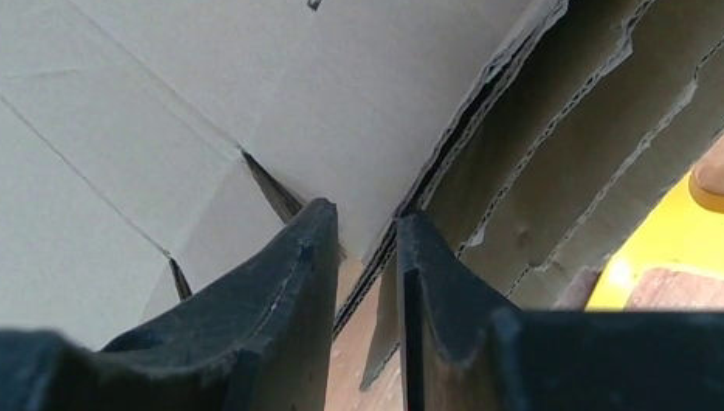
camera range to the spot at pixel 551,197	14.8 cm
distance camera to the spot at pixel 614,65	12.2 cm
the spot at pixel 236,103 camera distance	23.8 cm
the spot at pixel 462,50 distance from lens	19.4 cm
